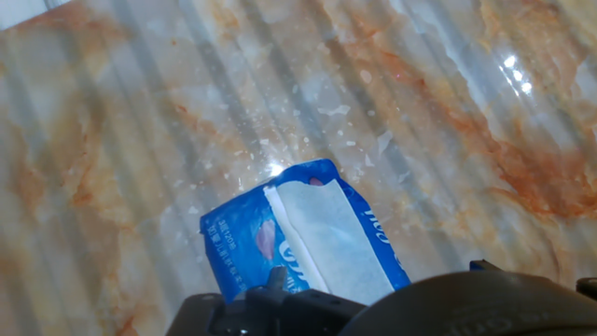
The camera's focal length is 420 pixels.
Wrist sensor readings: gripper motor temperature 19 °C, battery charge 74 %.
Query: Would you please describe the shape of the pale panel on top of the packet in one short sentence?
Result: The pale panel is roughly rectangular.
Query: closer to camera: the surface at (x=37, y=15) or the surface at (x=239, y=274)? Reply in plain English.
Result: The closer one is the surface at (x=239, y=274).
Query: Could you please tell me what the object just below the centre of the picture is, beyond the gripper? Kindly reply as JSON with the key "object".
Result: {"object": "blue and white packet"}
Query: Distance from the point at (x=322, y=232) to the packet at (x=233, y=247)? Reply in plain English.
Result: Roughly 5.1 cm in a straight line.
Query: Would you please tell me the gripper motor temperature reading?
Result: 19 °C
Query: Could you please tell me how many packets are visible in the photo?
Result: Just one packet.
